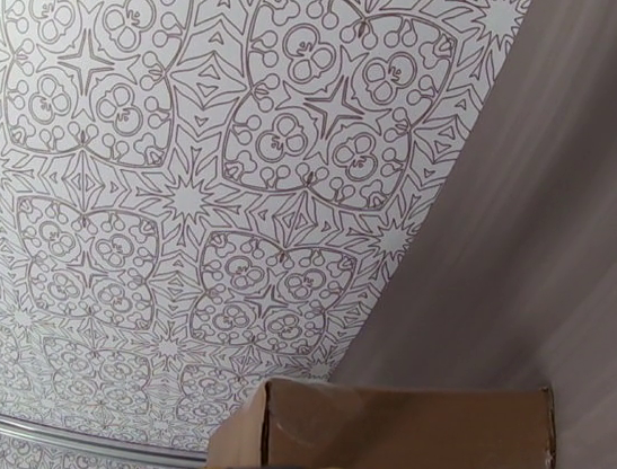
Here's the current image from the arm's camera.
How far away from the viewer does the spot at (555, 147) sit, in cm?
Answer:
Approximately 26.0 cm
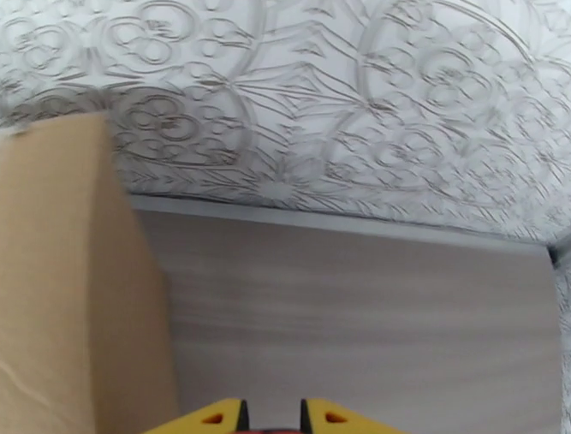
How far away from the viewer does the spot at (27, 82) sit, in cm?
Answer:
Approximately 17.4 cm
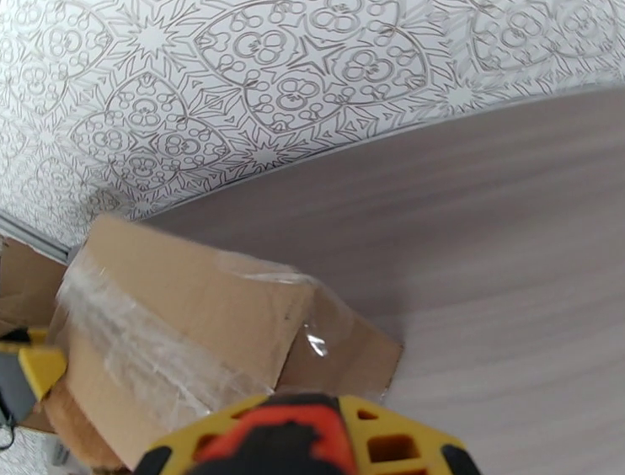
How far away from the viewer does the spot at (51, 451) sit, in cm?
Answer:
Approximately 37.9 cm
